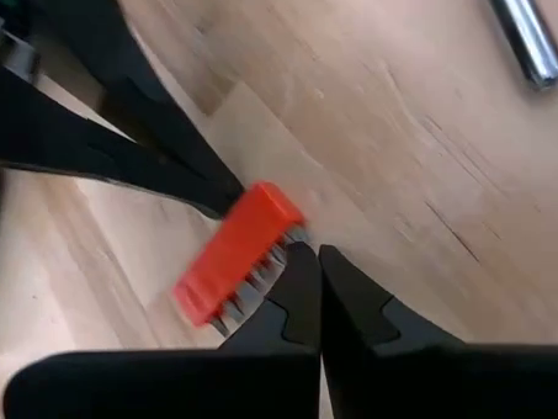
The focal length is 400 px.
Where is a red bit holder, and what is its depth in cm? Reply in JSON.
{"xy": [264, 216], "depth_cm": 11.7}
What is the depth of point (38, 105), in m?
0.09
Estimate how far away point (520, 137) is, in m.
0.09
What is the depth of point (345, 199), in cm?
11.3
